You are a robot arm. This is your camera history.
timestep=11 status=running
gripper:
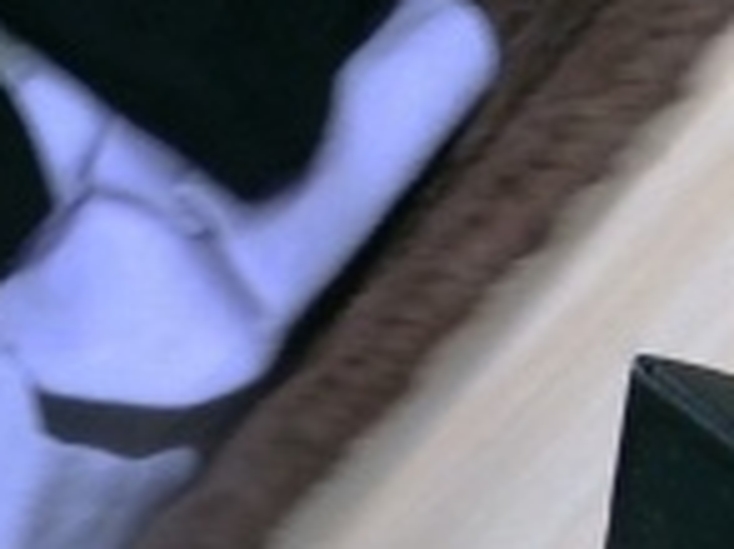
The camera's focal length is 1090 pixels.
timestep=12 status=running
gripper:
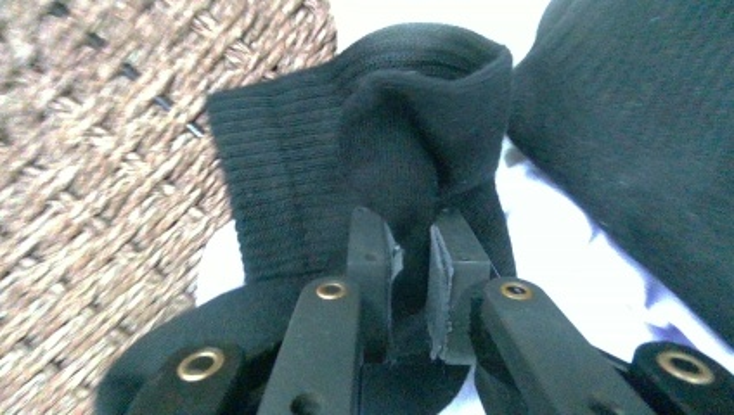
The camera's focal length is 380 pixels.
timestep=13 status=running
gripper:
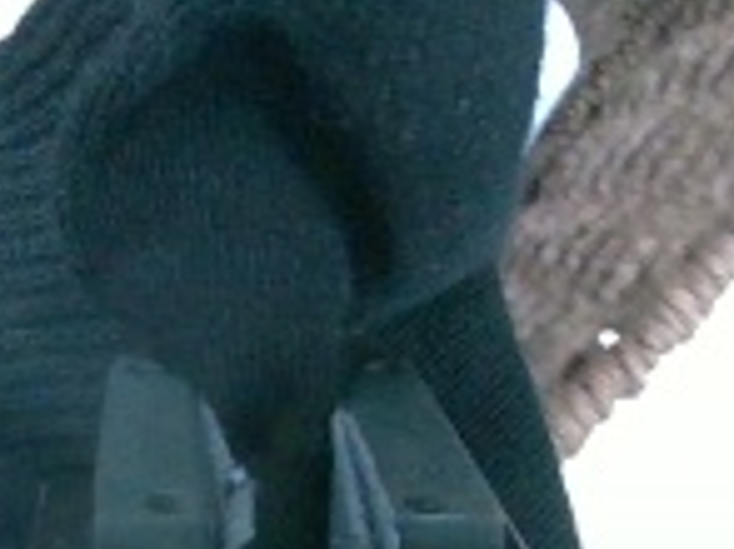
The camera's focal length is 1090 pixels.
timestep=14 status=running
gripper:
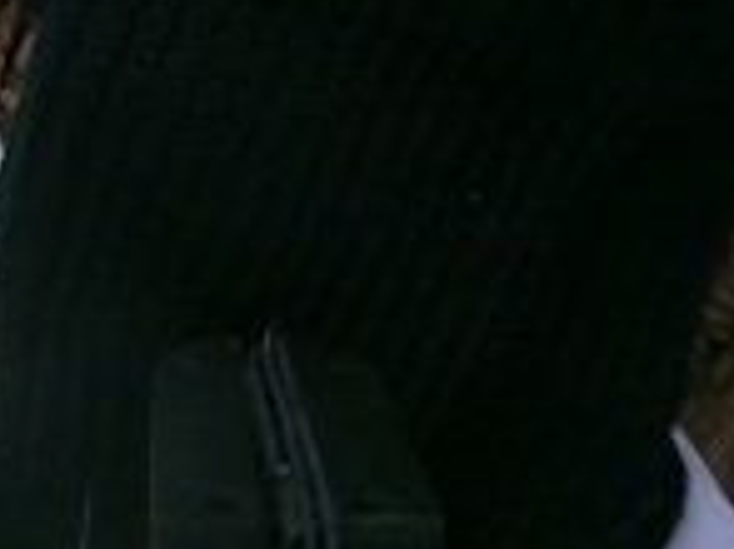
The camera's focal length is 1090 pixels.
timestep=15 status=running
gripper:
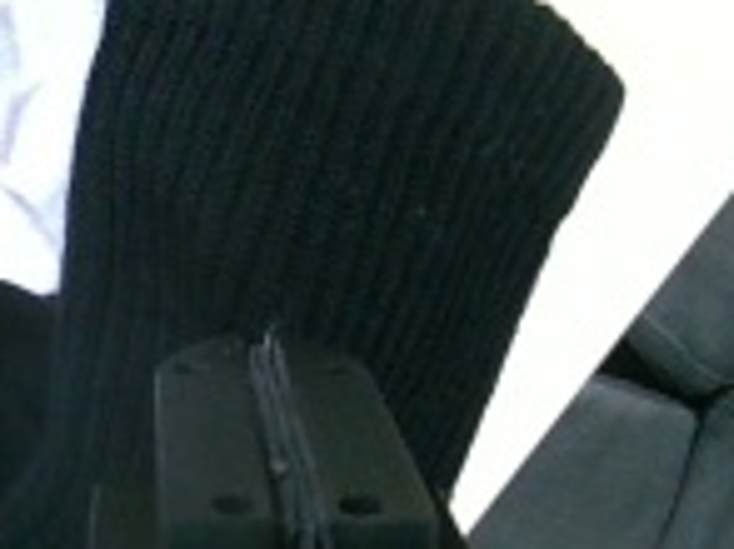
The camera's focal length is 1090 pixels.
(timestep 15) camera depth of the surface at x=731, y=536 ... 0.535 meters.
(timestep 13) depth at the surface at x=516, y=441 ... 0.118 meters.
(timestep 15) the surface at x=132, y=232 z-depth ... 0.159 meters.
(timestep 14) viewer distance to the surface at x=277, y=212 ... 0.094 meters.
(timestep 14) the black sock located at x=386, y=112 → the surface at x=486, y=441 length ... 0.030 meters.
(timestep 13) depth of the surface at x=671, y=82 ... 0.250 meters.
